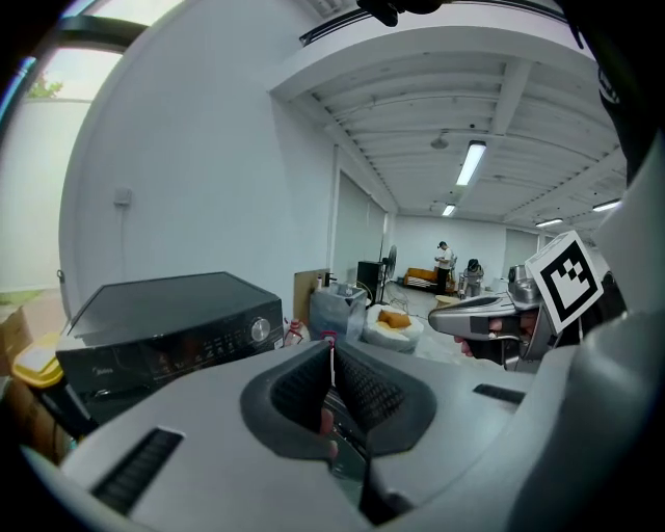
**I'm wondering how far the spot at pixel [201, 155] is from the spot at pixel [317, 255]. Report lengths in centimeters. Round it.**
154 cm

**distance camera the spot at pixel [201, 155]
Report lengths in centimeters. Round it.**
73 cm

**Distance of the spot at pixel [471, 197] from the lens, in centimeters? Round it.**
311 cm

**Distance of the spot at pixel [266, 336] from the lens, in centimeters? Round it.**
43 cm

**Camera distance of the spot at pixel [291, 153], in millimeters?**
1369 mm

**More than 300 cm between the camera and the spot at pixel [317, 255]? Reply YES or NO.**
NO

